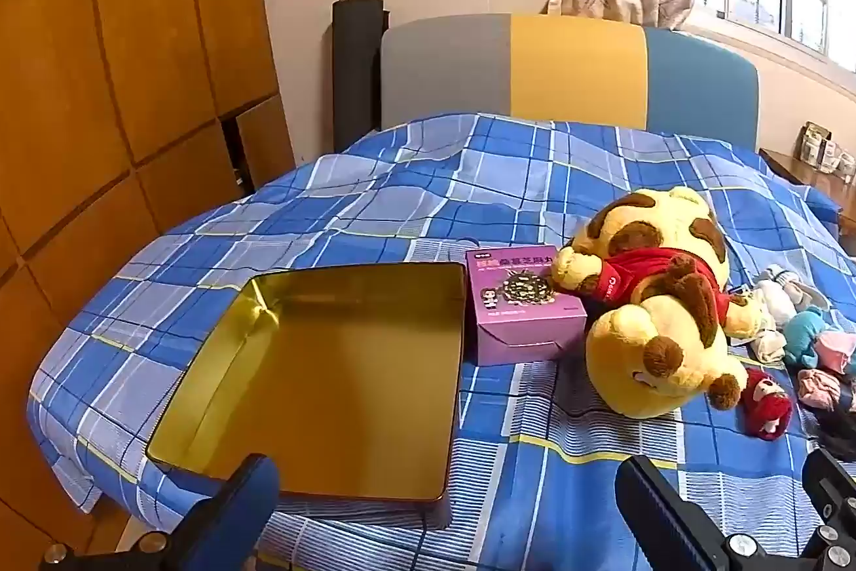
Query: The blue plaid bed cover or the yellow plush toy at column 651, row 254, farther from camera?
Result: the yellow plush toy
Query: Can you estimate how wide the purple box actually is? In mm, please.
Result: 100 millimetres
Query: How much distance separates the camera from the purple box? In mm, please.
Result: 353 millimetres
